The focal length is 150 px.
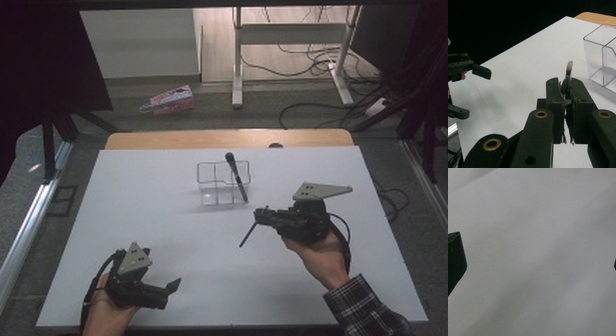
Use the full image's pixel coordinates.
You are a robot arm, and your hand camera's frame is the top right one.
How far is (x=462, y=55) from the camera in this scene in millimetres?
324

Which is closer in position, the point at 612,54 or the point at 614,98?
the point at 612,54

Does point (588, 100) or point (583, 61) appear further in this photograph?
point (583, 61)

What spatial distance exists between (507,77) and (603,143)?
392mm

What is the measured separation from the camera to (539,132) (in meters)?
0.061

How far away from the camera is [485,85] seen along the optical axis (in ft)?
1.450

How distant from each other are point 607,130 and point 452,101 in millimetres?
452

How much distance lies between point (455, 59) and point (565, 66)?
9.72 inches

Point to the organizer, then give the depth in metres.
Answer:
[606,59], 0.238 metres

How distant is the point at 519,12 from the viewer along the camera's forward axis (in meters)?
1.044

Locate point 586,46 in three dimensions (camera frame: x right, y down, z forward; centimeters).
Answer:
(9.8, -6.7, 26.3)

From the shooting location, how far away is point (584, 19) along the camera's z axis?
574 millimetres

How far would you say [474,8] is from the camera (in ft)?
2.989

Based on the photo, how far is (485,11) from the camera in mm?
943

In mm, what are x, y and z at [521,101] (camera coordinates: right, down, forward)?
(-24, 39, 350)

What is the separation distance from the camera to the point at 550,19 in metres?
1.173

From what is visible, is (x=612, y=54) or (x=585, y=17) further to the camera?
(x=585, y=17)

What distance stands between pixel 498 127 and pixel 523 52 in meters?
0.265
